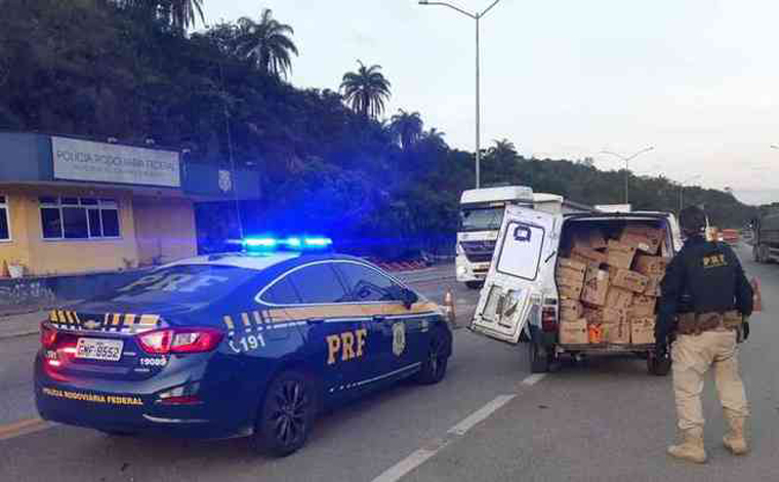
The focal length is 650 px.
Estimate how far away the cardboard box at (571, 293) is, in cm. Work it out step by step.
Endpoints: (557, 288), (582, 288)
Physical span ~ 29.4 cm
Span in pixels = 582 - 557 = 25 px
Depth = focal length * physical span / span in pixels = 650 * 29.4 / 25 = 764.4 cm
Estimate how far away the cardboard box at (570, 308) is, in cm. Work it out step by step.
Endpoints: (559, 309), (583, 309)
Physical span ~ 27.8 cm
Span in pixels = 583 - 559 = 24 px
Depth = focal length * physical span / span in pixels = 650 * 27.8 / 24 = 752.9 cm
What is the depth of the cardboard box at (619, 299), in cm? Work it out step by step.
Endpoints: (607, 296), (631, 302)
Physical span ~ 30.1 cm
Span in pixels = sqrt((631 - 607)**2 + (302 - 296)**2) = 25 px
Depth = focal length * physical span / span in pixels = 650 * 30.1 / 25 = 782.6 cm
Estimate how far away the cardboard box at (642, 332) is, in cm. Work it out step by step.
Endpoints: (642, 316), (642, 344)
Physical span ~ 30.7 cm
Span in pixels = 344 - 316 = 28 px
Depth = focal length * physical span / span in pixels = 650 * 30.7 / 28 = 712.7 cm
